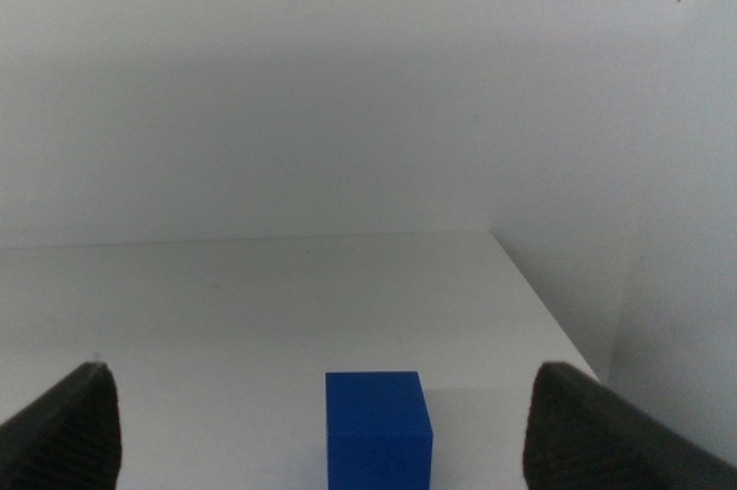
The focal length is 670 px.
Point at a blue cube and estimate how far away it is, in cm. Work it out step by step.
Position in the image: (379, 419)
Endpoints: (327, 437), (431, 437)
Size in pixels = 431 - 327 = 104 px
True size ≈ 4.8 cm
Depth = focal length * true size / size in pixels = 670 * 4.8 / 104 = 30.9 cm
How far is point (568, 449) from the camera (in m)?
0.103
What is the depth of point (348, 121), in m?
0.619
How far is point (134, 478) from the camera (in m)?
0.369
